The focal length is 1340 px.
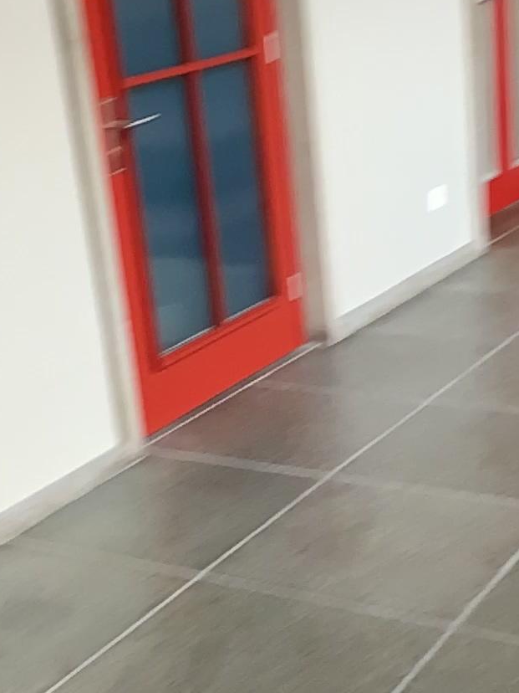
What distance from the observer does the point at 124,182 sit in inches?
164

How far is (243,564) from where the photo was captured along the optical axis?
11.1ft

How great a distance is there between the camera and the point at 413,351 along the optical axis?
4886 millimetres

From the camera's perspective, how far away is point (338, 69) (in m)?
5.04

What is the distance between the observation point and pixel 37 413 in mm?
3839

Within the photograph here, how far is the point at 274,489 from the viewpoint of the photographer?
3836 mm

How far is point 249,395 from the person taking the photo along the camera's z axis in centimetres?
458

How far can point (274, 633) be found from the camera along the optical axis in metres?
3.03

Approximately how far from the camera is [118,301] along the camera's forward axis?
4097 millimetres
